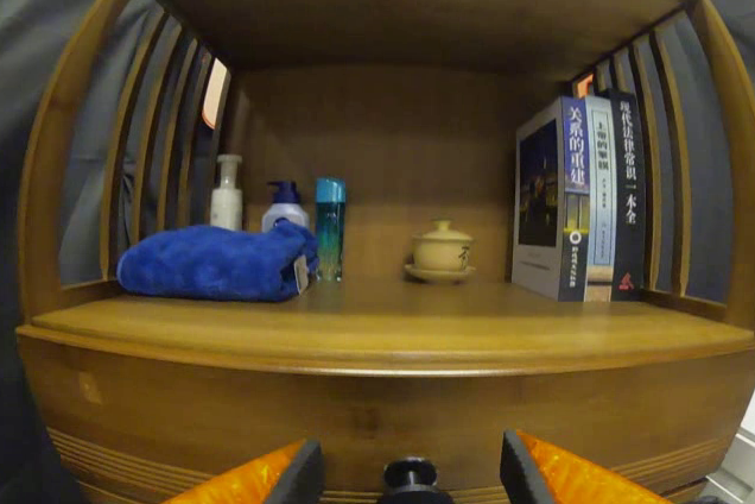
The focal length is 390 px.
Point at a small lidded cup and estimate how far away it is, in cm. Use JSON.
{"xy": [441, 251], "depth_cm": 47.9}
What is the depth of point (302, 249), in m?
0.413
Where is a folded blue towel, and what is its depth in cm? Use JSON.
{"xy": [215, 264], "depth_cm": 31.5}
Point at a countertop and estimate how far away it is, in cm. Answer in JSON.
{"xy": [404, 328], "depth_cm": 26.7}
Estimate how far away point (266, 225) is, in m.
0.509
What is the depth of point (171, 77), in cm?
33.9
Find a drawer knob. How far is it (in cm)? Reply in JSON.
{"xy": [413, 493], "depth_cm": 17.7}
